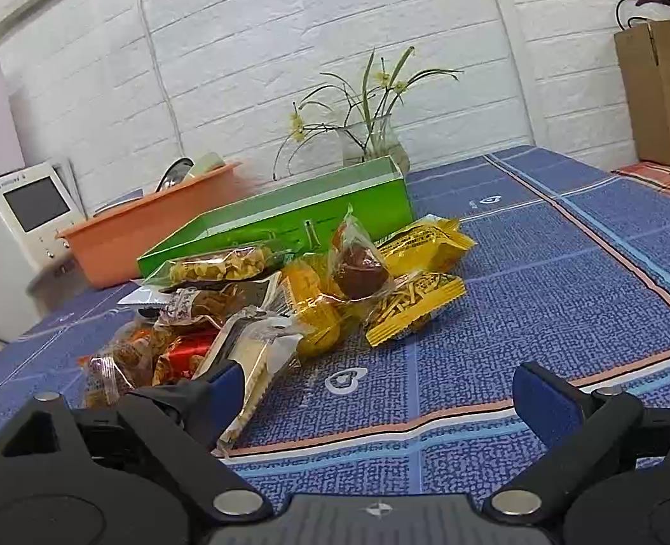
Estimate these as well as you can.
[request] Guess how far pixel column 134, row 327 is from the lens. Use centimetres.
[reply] 38.0
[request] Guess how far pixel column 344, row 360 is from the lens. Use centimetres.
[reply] 28.5
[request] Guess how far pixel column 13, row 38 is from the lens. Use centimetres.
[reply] 84.8
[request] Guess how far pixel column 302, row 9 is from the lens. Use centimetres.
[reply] 77.4
